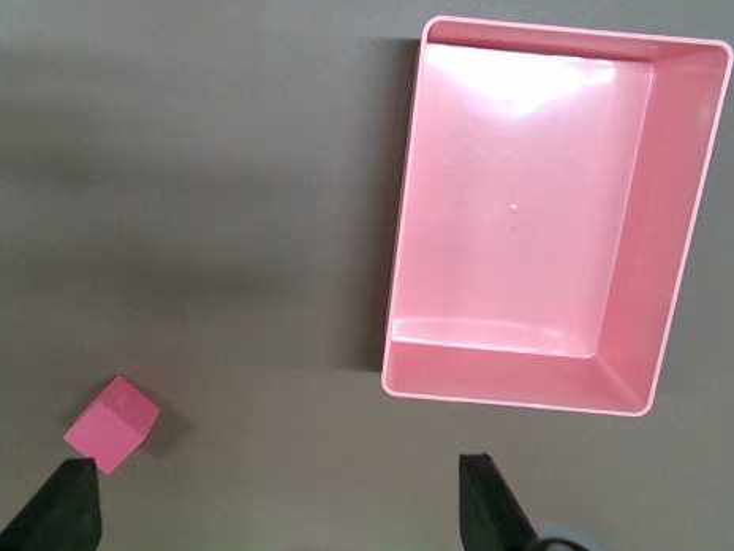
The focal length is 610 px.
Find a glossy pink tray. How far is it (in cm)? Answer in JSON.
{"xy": [560, 143], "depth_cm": 58.3}
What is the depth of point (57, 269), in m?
0.634
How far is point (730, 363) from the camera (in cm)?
63.1
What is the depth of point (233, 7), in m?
0.566
